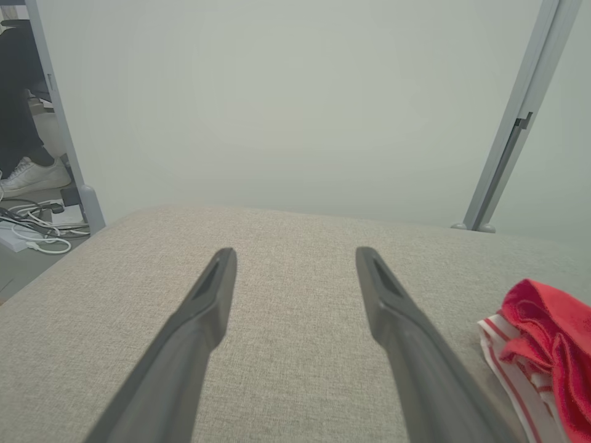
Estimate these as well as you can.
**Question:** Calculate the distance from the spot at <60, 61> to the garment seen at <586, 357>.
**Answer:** Somewhere around 94.6 cm.

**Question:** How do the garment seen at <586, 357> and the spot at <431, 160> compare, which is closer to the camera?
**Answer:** The garment seen at <586, 357> is closer.

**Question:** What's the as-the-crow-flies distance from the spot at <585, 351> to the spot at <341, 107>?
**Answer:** Looks like 58.4 cm.

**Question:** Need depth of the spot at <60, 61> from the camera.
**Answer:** Somewhere near 65.6 cm.

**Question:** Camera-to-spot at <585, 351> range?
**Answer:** Somewhere near 15.4 cm.

